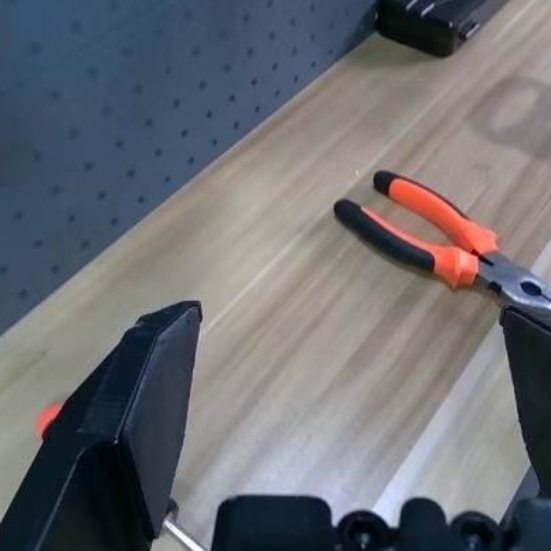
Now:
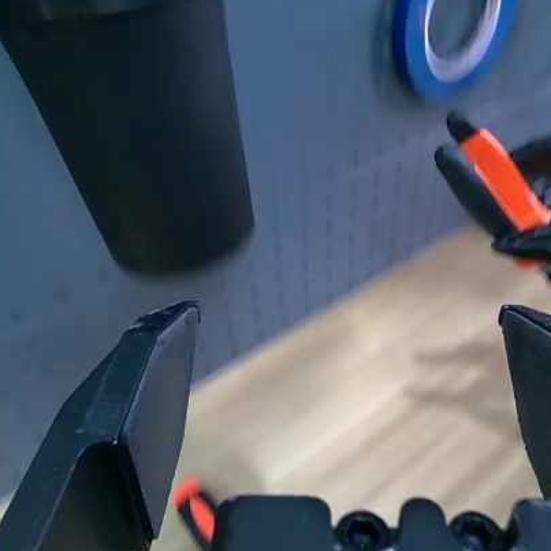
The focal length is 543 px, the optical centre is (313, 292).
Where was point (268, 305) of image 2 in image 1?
[113, 180]
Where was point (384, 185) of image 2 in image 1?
[227, 5]
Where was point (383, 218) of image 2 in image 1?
[235, 51]
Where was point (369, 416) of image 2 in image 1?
[259, 286]
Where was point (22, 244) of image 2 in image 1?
out of view
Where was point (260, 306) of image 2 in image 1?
[102, 183]
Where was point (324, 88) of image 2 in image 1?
out of view
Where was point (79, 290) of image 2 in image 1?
out of view
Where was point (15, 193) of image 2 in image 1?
out of view
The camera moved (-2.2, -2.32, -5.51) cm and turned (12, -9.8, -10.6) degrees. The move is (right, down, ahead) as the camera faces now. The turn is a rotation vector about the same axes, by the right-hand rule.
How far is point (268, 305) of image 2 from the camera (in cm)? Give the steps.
Match in image 1: (113, 180)
Lens distortion: small
Without the rotation = (113, 180) rotated by (-12, 9.8, 10.6) degrees = (229, 273)
Parallax in x = 229 - 268 = -39 px
Pixels from centre = 229 - 313 = -84 px
Depth = (focal length * move right - pixels from centre * move ahead) / parallax = (543 * (-2.2) - (-84) * (-5.51)) / (-39) = (-1194.6 - 462.84) / (-39) = -1657.44 / (-39) = 42.5 cm
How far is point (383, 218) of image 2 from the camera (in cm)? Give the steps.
Match in image 1: (235, 51)
Lens distortion: small
Without the rotation = (235, 51) rotated by (-12, 9.8, 10.6) degrees = (363, 176)
Parallax in y = 176 - 218 = -42 px
Pixels from centre = 176 - 292 = -116 px
Depth = (focal length * move down - pixels from centre * move ahead) / parallax = (543 * (-2.32) - (-116) * (-5.51)) / (-42) = (-1259.76 - 639.16) / (-42) = -1898.92 / (-42) = 45.2 cm
